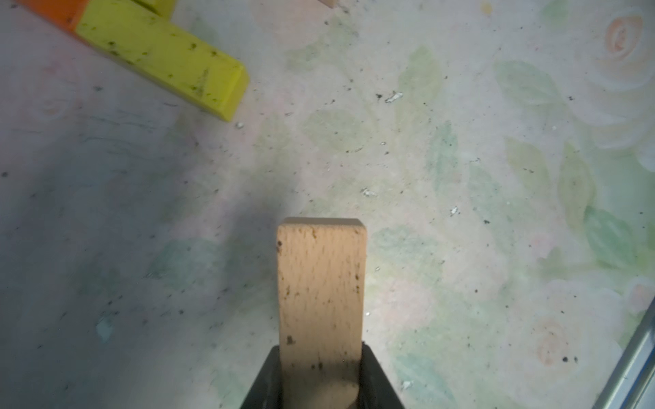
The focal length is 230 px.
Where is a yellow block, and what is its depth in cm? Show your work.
Position in the image: (126, 30)
Endpoints: (150, 78), (178, 27)
Size in pixels = √((178 - 150)² + (78 - 27)²) = 58 px
True size ≈ 2.9 cm
Depth = focal length · true size / size in pixels = 230 · 2.9 / 58 = 11.5 cm
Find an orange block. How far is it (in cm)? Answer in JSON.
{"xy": [60, 16], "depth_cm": 11.9}
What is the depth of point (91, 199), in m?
0.134
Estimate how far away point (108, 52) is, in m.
0.122
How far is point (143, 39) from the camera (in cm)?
12.0
